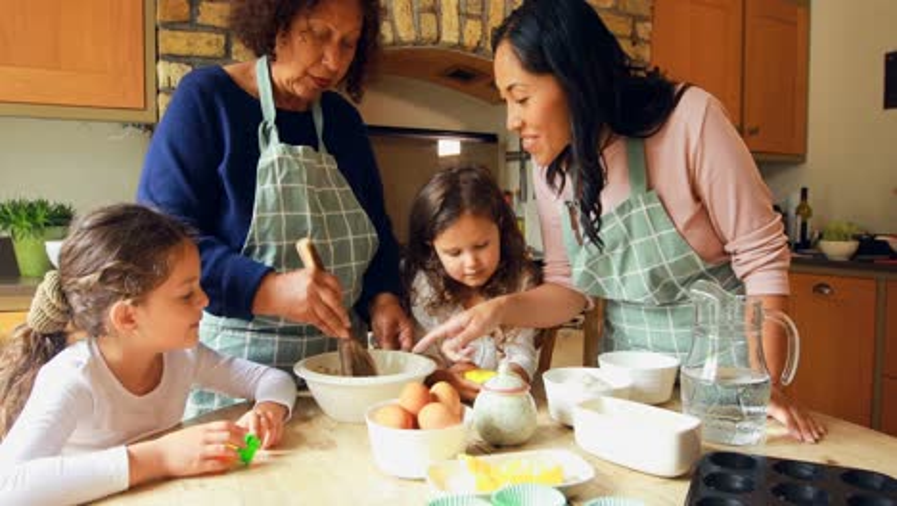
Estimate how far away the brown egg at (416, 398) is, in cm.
80.8
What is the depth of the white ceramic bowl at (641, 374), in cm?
97.7
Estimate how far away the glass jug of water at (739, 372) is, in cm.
84.5
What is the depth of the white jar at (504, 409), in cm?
82.6
